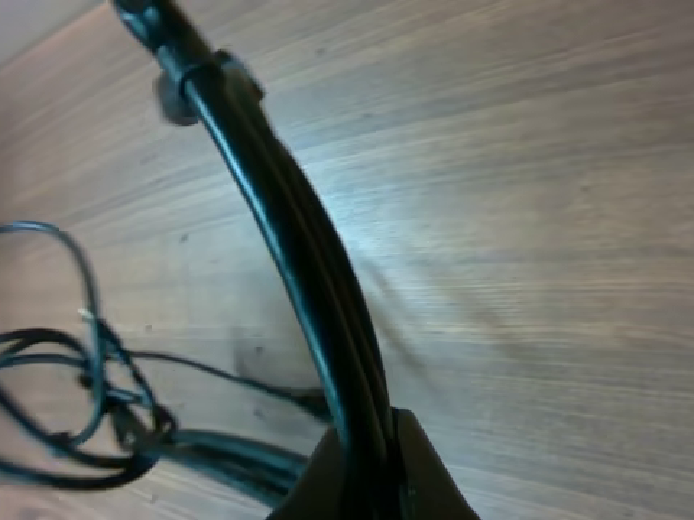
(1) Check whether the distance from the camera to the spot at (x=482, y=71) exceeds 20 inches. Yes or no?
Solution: No
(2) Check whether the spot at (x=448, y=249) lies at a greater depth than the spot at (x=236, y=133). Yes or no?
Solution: Yes
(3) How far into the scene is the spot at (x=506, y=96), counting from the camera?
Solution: 11.4 inches
